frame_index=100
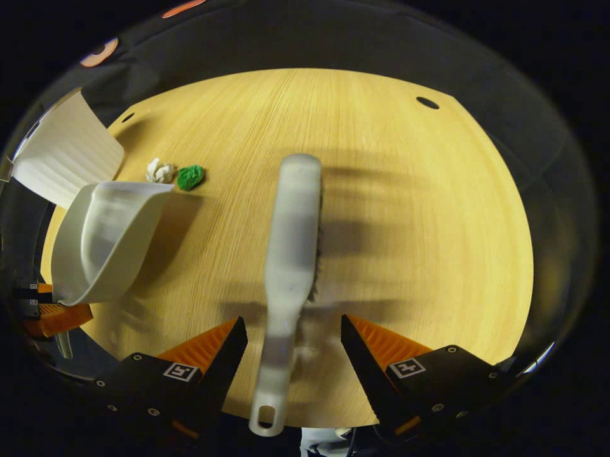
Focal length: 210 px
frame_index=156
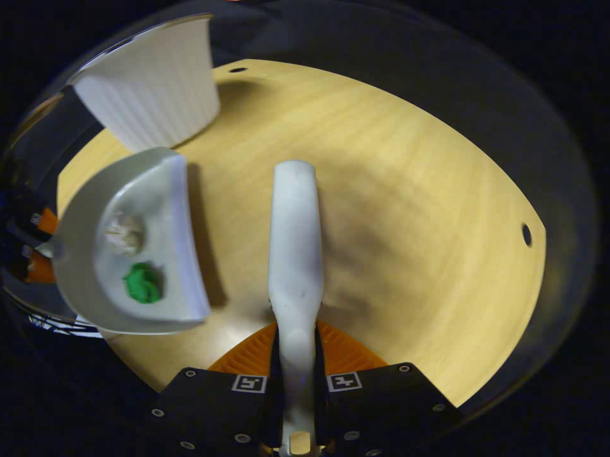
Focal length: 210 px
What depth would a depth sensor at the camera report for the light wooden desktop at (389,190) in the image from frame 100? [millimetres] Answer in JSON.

{"answer_mm": 202}

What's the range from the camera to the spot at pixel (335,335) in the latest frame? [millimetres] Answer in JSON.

{"answer_mm": 108}

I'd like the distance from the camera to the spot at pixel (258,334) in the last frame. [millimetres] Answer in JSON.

{"answer_mm": 109}

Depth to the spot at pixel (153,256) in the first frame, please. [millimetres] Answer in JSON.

{"answer_mm": 171}

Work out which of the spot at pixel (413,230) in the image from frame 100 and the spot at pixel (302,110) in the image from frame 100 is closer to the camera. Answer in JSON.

{"answer": "spot at pixel (413,230) in the image from frame 100"}

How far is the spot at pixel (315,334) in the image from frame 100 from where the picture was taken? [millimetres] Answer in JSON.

{"answer_mm": 150}

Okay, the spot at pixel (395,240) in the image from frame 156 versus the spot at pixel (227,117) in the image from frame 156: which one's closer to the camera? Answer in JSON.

{"answer": "spot at pixel (395,240) in the image from frame 156"}

